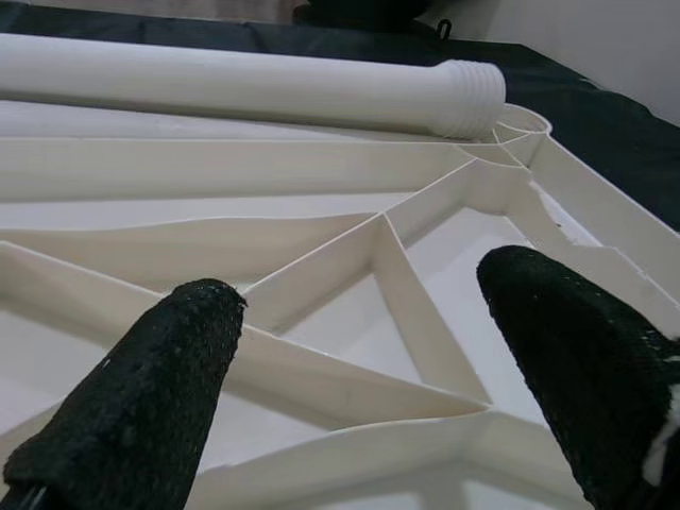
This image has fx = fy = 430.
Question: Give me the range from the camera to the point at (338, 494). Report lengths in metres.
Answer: 0.136 metres.

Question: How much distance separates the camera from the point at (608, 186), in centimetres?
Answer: 30.8 centimetres.

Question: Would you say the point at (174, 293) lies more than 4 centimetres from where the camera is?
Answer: Yes.

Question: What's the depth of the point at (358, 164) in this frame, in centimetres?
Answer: 29.5 centimetres.

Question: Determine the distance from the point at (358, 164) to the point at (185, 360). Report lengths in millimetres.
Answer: 240 millimetres.

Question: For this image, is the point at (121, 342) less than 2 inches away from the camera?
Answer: No.

